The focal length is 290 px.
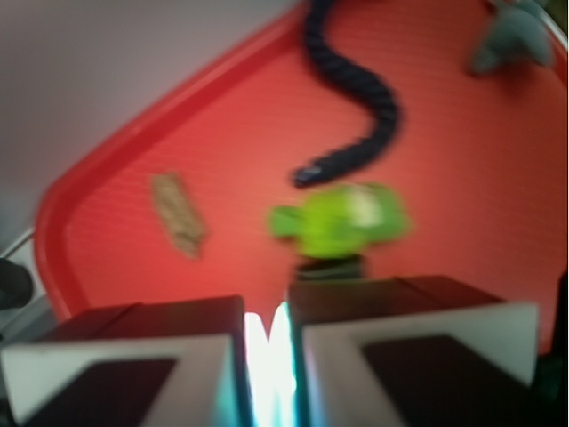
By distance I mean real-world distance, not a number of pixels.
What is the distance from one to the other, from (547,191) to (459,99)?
85mm

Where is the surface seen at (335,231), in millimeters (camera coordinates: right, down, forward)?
(37, 8, 167)

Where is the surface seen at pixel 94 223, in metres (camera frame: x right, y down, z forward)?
(-0.131, 0.004, 0.213)

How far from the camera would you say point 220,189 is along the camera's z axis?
0.20 metres

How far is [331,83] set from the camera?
0.20 m

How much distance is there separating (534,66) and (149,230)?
11.76 inches

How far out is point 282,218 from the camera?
179 millimetres

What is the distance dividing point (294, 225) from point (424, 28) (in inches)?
6.63

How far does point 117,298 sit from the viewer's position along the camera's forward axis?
8.08 inches

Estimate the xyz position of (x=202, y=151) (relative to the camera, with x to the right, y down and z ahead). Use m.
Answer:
(-0.048, -0.047, 0.206)

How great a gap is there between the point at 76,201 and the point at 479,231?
0.28 meters

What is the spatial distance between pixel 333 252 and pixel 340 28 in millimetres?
158

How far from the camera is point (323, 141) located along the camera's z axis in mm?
196

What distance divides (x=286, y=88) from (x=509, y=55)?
0.462ft

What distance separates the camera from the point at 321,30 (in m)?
0.19

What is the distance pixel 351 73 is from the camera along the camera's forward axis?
0.606 feet

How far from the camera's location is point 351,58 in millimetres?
198

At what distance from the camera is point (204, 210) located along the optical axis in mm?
203
